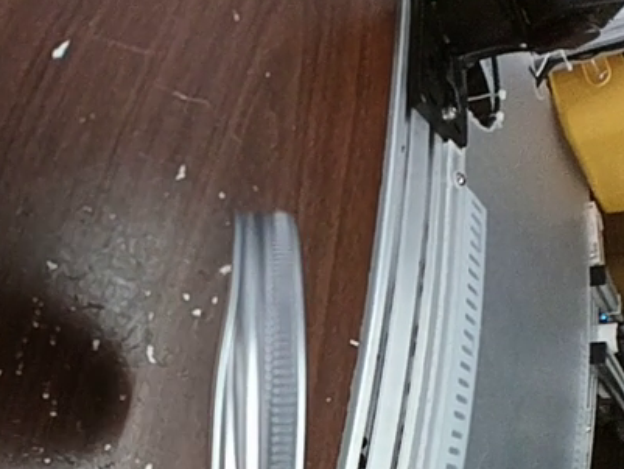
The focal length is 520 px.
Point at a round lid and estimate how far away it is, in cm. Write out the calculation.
Location: (257, 429)
Edge pixels: (214, 413), (304, 417)
Apparent size = √((304 - 214)² + (417 - 413)²) = 90 px
True size ≈ 1.2 cm
Distance = focal length × true size / apparent size = 520 × 1.2 / 90 = 6.9 cm
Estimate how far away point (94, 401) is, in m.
0.161
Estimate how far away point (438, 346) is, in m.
0.302
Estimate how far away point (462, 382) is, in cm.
32.2
